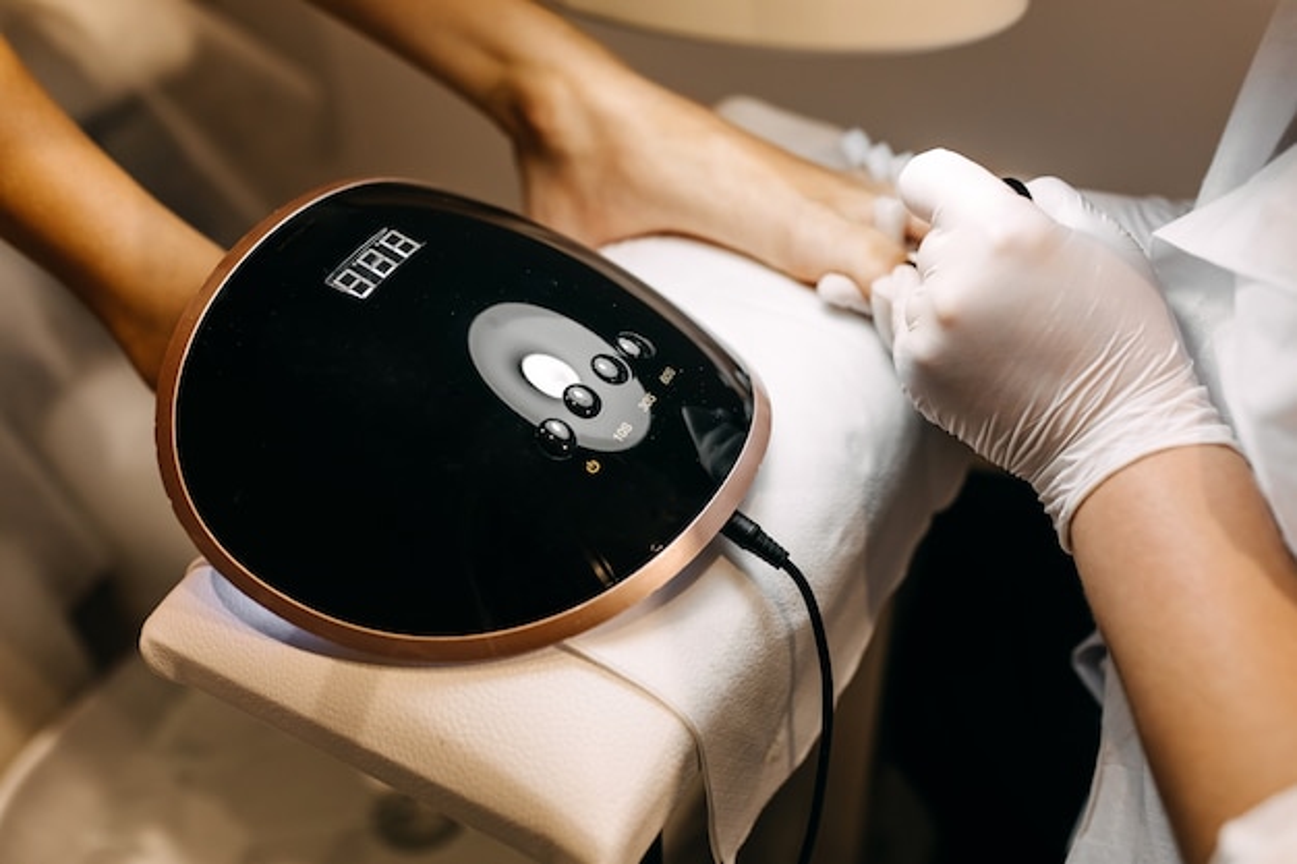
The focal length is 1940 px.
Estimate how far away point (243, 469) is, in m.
0.63
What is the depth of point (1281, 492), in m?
0.61
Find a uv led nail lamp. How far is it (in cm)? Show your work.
Position in the image: (444, 425)
Opposite edges: (162, 384), (755, 471)
Size in pixels = √((755 − 162)² + (471 − 384)²) = 599 px
Physical size ≈ 19.7 cm
Depth = focal length × physical size ÷ size in pixels = 1940 × 19.7 ÷ 599 = 63.8 cm
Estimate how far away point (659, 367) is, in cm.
66.8
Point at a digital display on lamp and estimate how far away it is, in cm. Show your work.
Position in the image: (373, 264)
Opposite edges: (334, 289), (409, 237)
Size in pixels = √((409 − 334)² + (289 − 237)²) = 91 px
Physical size ≈ 3.1 cm
Depth = focal length × physical size ÷ size in pixels = 1940 × 3.1 ÷ 91 = 66.1 cm
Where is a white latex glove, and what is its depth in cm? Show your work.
Position in the image: (1039, 334)
Opposite edges: (902, 177), (1142, 454)
Size in pixels = √((1142 − 902)² + (454 − 177)²) = 367 px
Physical size ≈ 12.4 cm
Depth = focal length × physical size ÷ size in pixels = 1940 × 12.4 ÷ 367 = 65.5 cm
